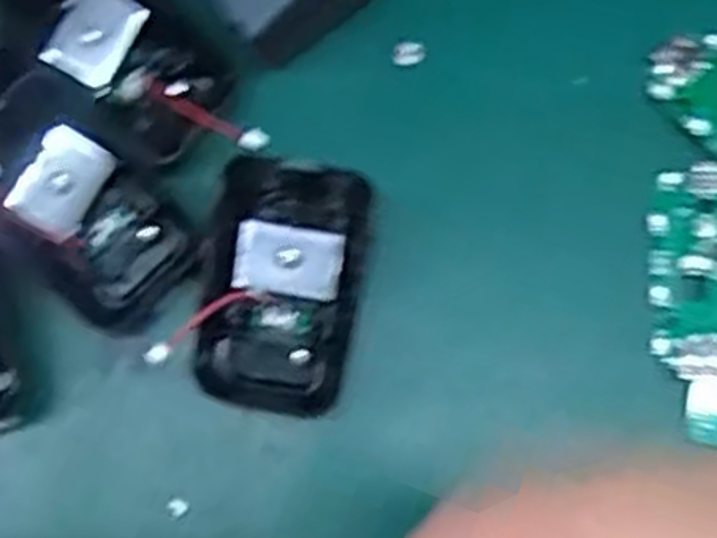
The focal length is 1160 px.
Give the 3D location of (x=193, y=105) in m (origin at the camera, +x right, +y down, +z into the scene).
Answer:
(-0.050, -0.050, 0.354)

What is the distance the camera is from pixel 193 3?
33.9 cm

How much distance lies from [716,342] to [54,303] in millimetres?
194

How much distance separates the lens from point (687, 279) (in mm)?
350

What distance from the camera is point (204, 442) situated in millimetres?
340

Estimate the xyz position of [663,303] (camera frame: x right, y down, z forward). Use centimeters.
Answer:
(9.2, 1.0, 35.1)

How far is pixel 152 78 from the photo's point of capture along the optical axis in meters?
0.35

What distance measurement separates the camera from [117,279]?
342 millimetres

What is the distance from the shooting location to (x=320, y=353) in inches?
13.22

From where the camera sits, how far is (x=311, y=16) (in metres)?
0.34

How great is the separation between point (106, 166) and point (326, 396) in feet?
0.30

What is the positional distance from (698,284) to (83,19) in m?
0.20

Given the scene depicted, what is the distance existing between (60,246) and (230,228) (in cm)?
5.1

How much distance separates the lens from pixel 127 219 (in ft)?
1.12

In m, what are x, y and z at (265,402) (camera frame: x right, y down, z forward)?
(-0.027, 0.038, 0.331)

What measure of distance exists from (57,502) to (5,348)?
4.7 cm

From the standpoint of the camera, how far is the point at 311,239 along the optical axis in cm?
33.3
